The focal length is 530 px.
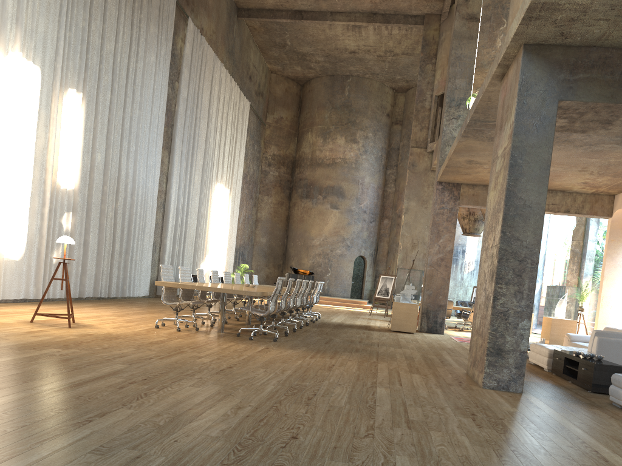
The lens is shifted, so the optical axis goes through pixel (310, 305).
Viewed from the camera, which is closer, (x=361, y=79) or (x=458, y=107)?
(x=458, y=107)

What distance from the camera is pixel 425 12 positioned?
20165 mm

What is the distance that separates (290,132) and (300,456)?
90.6 ft

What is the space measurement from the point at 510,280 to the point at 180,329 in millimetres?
4974

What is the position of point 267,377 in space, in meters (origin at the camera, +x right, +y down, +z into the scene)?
(-0.44, 0.72, 5.36)

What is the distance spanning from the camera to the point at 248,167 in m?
25.5

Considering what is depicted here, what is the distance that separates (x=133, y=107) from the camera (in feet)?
44.5

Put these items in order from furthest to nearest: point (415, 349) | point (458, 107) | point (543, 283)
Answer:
point (543, 283) > point (458, 107) > point (415, 349)

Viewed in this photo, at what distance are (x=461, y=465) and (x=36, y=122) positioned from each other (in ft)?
33.2

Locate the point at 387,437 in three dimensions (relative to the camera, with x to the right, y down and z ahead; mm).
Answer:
(521, 901, 3621)

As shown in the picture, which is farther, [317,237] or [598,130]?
[317,237]

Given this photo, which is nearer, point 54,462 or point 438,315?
point 54,462

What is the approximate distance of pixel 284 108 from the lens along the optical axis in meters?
28.2

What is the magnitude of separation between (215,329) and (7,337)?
360 centimetres

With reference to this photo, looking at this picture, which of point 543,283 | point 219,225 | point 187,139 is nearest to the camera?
point 187,139

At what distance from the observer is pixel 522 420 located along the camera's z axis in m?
4.61

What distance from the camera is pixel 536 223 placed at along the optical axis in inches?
233

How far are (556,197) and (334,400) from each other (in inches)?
430

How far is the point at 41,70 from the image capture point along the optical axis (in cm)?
996

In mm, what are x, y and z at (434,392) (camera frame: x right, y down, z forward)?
(1264, 897, 5484)

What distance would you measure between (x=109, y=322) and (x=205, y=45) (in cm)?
1288

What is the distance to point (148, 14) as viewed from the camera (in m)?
13.8

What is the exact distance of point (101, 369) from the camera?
4868mm
